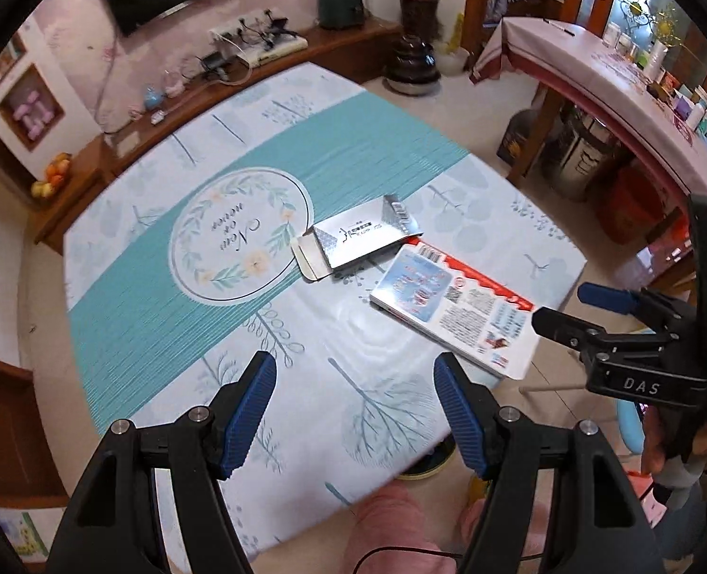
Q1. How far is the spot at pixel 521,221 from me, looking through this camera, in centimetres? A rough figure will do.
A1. The camera is separated from the spot at pixel 521,221 by 33 cm.

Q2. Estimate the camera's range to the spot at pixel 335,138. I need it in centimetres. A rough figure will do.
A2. Relative to the camera, the spot at pixel 335,138 sits at a depth of 40 cm.

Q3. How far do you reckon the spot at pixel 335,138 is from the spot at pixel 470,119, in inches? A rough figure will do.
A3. The estimated distance from the spot at pixel 470,119 to the spot at pixel 335,138 is 57 in.

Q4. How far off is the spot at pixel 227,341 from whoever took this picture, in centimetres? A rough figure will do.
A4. The depth of the spot at pixel 227,341 is 30 cm.

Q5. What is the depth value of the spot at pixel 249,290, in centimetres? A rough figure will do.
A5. In camera coordinates, the spot at pixel 249,290 has a depth of 32 cm.

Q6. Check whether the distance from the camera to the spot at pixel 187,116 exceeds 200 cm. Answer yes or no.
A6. no

